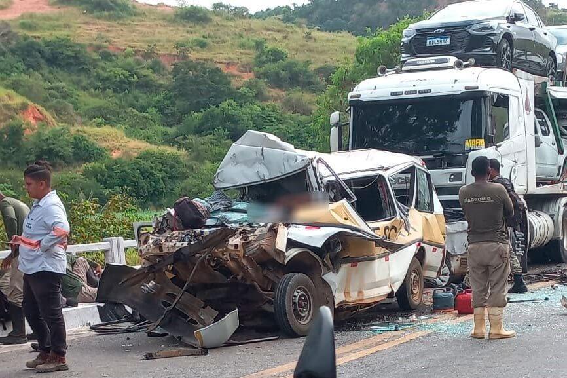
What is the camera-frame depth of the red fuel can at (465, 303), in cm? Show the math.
Edges: (464, 289), (464, 315)
Actual size parallel to the image plane ≈ 28.6 cm
Size in pixels = 315 − 289 = 26 px
Focal length ≈ 910 px
Distance from the camera = focal length × actual size ÷ size in pixels = 910 × 28.6 ÷ 26 = 1001.0 cm
